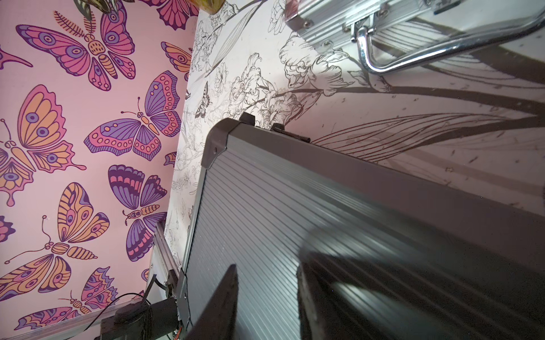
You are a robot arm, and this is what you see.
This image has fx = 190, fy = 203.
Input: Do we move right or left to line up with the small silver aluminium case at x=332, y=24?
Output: right
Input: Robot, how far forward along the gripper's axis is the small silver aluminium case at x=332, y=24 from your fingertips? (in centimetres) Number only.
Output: 13.7
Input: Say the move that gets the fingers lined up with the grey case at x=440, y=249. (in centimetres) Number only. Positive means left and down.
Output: [-5.4, -3.9]
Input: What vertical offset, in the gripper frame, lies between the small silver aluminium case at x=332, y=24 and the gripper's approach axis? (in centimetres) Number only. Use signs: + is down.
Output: -11.7
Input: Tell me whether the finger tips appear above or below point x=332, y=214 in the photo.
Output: below
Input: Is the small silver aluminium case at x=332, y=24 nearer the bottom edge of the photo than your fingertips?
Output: no
